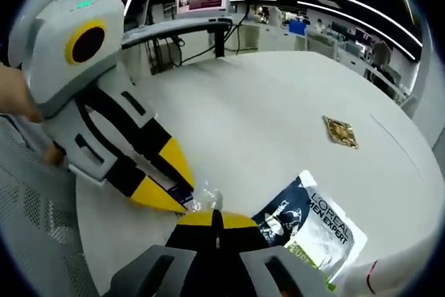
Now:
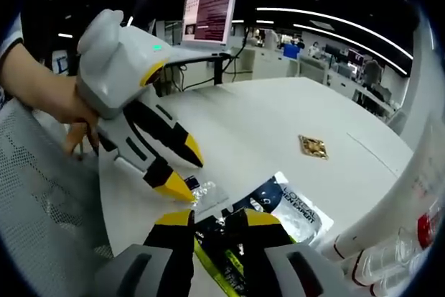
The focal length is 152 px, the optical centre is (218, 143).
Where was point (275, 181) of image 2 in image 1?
[301, 184]
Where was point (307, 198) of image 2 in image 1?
[339, 207]
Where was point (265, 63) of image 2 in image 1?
[270, 39]
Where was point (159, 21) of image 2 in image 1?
[157, 4]
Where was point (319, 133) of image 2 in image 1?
[342, 115]
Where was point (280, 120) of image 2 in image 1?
[298, 97]
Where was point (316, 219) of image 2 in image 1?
[349, 237]
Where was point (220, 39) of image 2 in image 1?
[219, 4]
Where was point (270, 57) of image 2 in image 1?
[276, 32]
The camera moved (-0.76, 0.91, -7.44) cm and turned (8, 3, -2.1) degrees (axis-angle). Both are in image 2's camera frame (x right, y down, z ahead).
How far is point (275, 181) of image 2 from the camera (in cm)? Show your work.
In image 1: (301, 184)
Lens distortion: too large to triangulate
Estimated depth: about 20.8 cm
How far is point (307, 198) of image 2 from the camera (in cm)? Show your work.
In image 1: (339, 207)
Lens distortion: too large to triangulate
Estimated depth: about 18.4 cm
